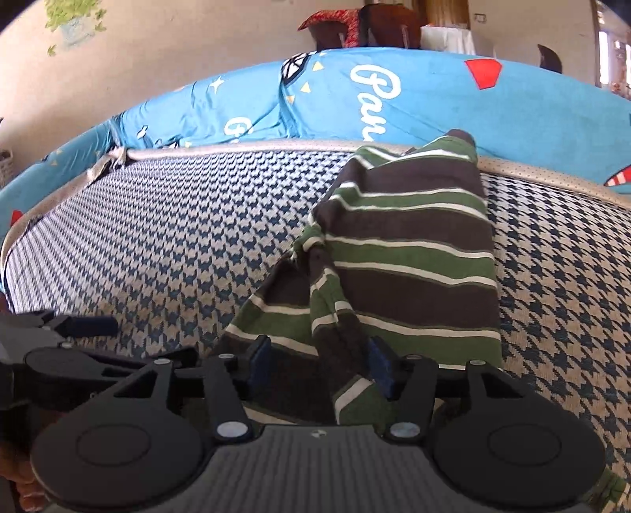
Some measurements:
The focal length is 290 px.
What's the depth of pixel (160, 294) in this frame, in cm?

25.6 cm, roughly.

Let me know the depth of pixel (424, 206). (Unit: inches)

I'd say 9.8 in.

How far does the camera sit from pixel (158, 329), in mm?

About 221 mm.

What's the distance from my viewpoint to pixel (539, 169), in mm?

Looks like 305 mm.

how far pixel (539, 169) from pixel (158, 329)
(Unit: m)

Close to 0.494 m.

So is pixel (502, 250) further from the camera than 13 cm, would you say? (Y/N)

Y

